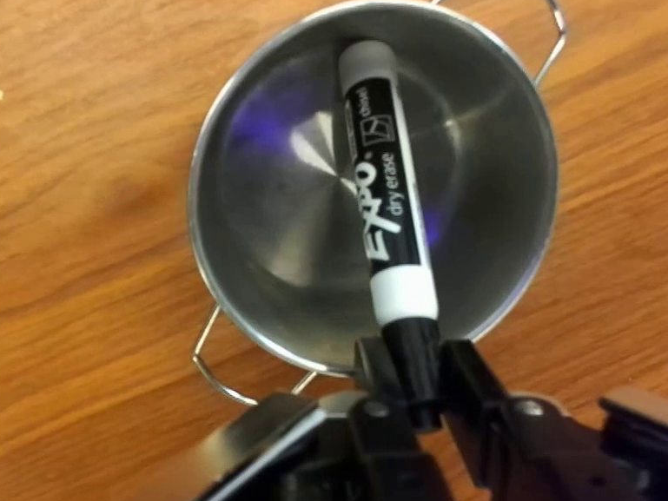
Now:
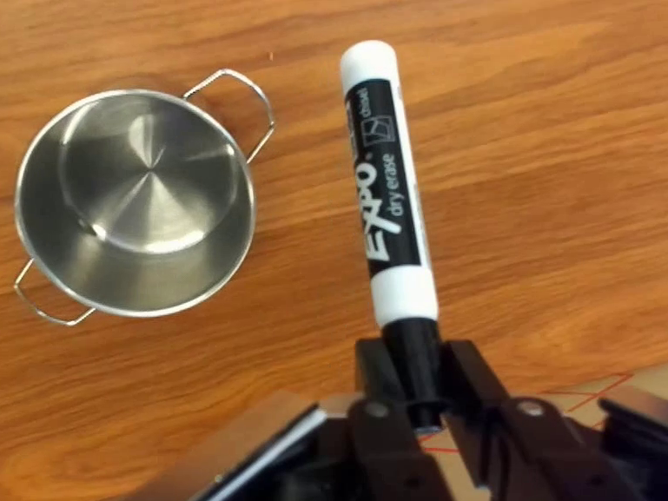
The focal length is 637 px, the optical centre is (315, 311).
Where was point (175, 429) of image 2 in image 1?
out of view
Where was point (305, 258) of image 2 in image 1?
[556, 268]
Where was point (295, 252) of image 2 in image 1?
[541, 261]
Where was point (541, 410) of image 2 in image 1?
on the gripper
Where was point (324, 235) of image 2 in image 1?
[580, 230]
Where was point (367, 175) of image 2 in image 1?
moved
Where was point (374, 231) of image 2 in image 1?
moved
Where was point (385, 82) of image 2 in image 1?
moved
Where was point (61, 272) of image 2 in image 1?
[257, 323]
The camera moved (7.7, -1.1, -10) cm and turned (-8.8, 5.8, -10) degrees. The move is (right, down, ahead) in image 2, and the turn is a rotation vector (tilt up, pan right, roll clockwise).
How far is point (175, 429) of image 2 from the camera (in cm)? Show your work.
In image 1: out of view, so can't triangulate
Depth ≈ 38.8 cm
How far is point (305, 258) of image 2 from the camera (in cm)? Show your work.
In image 1: (556, 268)
Lens distortion: small
Without the rotation = (556, 268) rotated by (8.8, -5.8, 10) degrees = (501, 208)
Shift in x = 501 − 305 = 196 px
Pixels from centre = 501 − 315 = 186 px
Depth = (focal length × move right − pixels from centre × move ahead) ÷ shift = (637 × 7.7 − 186 × (-10)) ÷ 196 = (4904.9 − (-1860)) ÷ 196 = 6764.9 ÷ 196 = 34.5 cm
